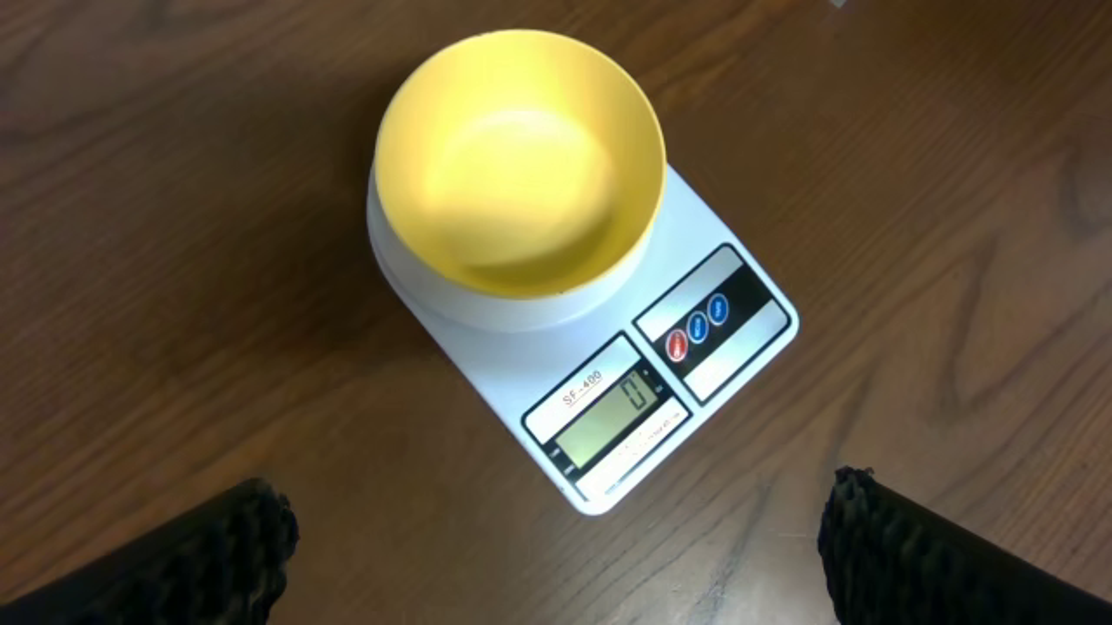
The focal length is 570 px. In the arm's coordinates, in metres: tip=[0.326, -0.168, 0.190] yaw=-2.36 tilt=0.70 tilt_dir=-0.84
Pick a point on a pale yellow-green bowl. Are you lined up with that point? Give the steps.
Pale yellow-green bowl: at (518, 153)
Spot straight below the gripper: (541, 474)
Offset right in the image ≈ -0.015 m
Offset up in the image ≈ 0.154 m
Image right, in the arm's axes = (cos(yaw), sin(yaw)) = (cos(-2.36), sin(-2.36)) = (-0.710, -0.704)
Image up, in the arm's axes = (-sin(yaw), cos(yaw)) = (0.704, -0.710)
Move = offset right · image right + offset up · image up = -0.015 · (-0.710, -0.704) + 0.154 · (0.704, -0.710) = (0.119, -0.099) m
Target = tip + move = (0.326, -0.168) + (0.119, -0.099) = (0.445, -0.267) m
Distance to move = √(0.119² + (-0.099)²) = 0.155 m
Lined up (within 0.02 m)? 0.155 ≥ 0.02, so no
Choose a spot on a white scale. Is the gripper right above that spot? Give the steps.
White scale: at (659, 386)
Spot straight below the gripper: (541, 474)
Offset right in the image ≈ 0.057 m
Offset up in the image ≈ 0.043 m
Image right, in the arm's axes = (cos(yaw), sin(yaw)) = (cos(-2.36), sin(-2.36)) = (-0.710, -0.704)
Image up, in the arm's axes = (-sin(yaw), cos(yaw)) = (0.704, -0.710)
Move = offset right · image right + offset up · image up = 0.057 · (-0.710, -0.704) + 0.043 · (0.704, -0.710) = (-0.010, -0.071) m
Target = tip + move = (0.326, -0.168) + (-0.010, -0.071) = (0.316, -0.239) m
Distance to move = √((-0.010)² + (-0.071)²) = 0.072 m
Lined up (within 0.02 m)? 0.072 ≥ 0.02, so no
